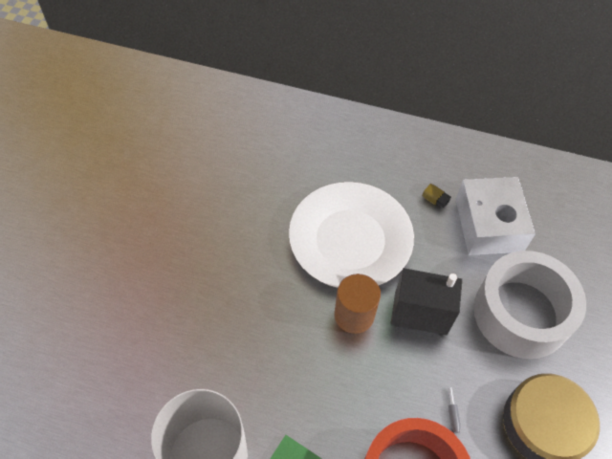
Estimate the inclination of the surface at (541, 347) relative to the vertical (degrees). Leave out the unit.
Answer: 0
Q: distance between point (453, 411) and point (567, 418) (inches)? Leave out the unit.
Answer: 4
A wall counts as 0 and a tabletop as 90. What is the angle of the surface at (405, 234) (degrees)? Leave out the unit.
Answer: 70
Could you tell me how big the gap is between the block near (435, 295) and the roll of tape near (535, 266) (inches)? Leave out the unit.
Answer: 1
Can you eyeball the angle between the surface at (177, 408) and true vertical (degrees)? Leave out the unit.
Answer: 0
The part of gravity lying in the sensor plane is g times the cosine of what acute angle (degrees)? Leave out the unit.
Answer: 59
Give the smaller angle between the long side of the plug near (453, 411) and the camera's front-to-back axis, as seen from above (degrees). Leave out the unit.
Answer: 4
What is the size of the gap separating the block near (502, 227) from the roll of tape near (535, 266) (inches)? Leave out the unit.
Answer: 1
